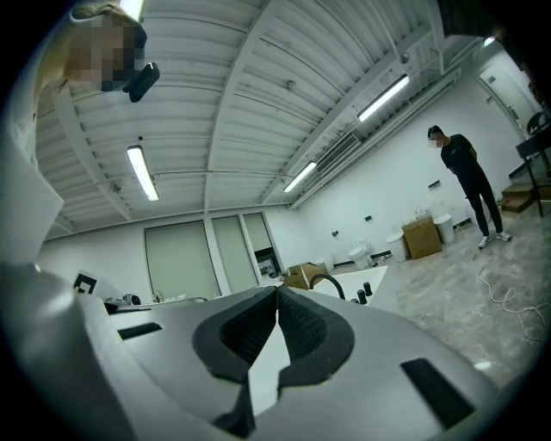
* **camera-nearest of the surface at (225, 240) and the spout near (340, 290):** spout near (340, 290)
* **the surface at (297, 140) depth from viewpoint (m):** 2.34
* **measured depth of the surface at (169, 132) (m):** 1.25
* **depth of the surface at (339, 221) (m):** 3.76
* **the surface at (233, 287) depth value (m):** 3.08
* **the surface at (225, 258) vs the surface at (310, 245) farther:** surface at (310, 245)
